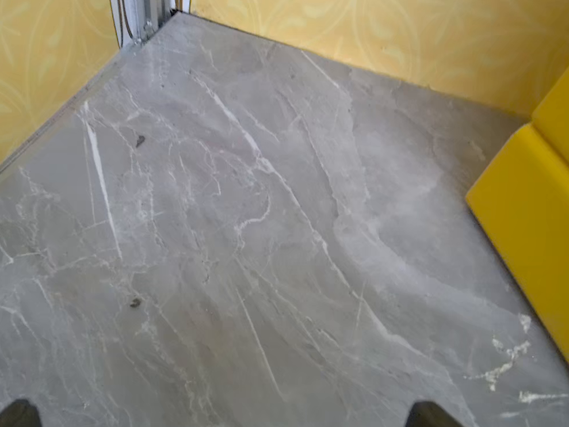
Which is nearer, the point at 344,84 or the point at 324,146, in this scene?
the point at 324,146

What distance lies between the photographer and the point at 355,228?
299mm

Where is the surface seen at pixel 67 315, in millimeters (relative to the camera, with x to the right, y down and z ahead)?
(-132, 58, 215)

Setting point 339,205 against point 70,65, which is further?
point 70,65

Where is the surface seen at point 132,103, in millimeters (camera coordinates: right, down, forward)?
(-139, -94, 331)

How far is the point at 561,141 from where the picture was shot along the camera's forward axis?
0.826ft

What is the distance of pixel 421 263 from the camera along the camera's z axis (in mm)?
293

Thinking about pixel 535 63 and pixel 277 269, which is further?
pixel 535 63

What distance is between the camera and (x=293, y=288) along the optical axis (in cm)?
25.9

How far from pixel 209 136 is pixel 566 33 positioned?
33.3cm

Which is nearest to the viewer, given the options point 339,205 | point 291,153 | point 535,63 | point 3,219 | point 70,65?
point 3,219

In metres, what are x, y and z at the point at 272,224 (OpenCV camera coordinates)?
(-0.010, 0.007, 0.285)

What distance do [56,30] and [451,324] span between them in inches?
15.72

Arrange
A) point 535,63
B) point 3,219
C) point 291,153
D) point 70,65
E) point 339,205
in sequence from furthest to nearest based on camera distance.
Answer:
point 535,63 → point 70,65 → point 291,153 → point 339,205 → point 3,219

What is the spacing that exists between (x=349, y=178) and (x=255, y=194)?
0.265 ft

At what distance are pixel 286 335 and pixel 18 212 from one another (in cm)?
20.1

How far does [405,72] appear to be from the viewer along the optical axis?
45.7 cm

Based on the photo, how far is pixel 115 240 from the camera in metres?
0.250

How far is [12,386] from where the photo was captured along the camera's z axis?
187 millimetres

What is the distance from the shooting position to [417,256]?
0.296 meters

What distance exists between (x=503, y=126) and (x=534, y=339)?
21.0 cm

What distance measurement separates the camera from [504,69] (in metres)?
0.426

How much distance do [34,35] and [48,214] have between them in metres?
0.170
